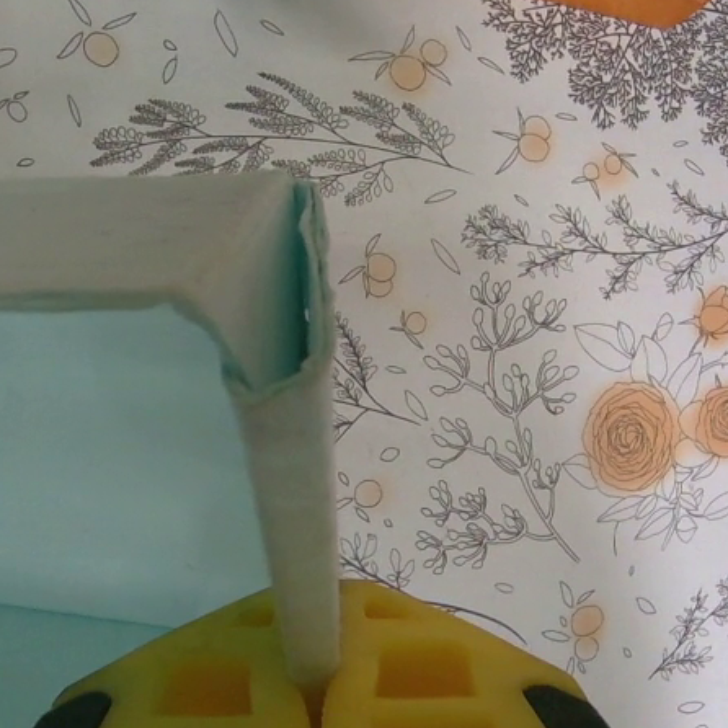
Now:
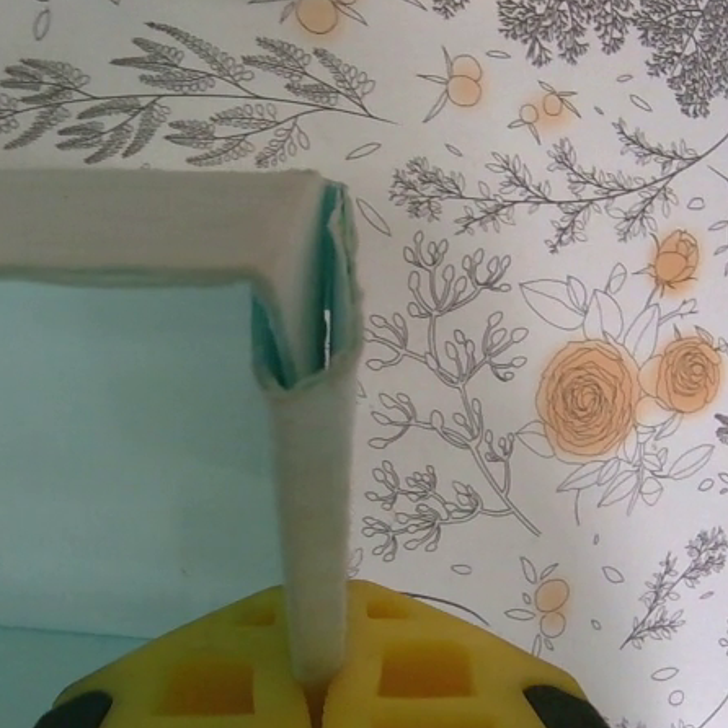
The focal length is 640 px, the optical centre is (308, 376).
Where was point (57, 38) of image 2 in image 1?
[182, 82]
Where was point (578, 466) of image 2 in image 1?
[618, 499]
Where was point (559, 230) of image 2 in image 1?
[612, 279]
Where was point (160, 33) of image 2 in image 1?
[270, 82]
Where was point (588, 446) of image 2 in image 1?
[629, 481]
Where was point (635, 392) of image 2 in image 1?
[676, 434]
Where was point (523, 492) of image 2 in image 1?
[565, 519]
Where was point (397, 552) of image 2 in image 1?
[446, 566]
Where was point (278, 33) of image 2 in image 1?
[372, 88]
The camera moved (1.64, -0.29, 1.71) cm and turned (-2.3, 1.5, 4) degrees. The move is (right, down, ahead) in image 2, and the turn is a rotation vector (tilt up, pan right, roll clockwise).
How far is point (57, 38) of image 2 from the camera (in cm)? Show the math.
In image 1: (182, 82)
Lens distortion: small
Corrected for the turn = (182, 82) rotated by (2.3, -1.5, -4) degrees = (140, 59)
Parallax in x = 140 - 57 = 83 px
Pixels from centre = 140 - 308 = -168 px
Depth = (focal length * move right - pixels from centre * move ahead) / parallax = (640 * 1.64 - (-168) * 1.71) / 83 = (1049.6 - (-287.28)) / 83 = 1336.88 / 83 = 16.1 cm
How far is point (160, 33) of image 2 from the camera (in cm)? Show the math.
In image 1: (270, 82)
Lens distortion: small
Corrected for the turn = (270, 82) rotated by (2.3, -1.5, -4) degrees = (230, 54)
Parallax in x = 230 - 160 = 70 px
Pixels from centre = 230 - 308 = -78 px
Depth = (focal length * move right - pixels from centre * move ahead) / parallax = (640 * 1.64 - (-78) * 1.71) / 70 = (1049.6 - (-133.38)) / 70 = 1182.98 / 70 = 16.9 cm
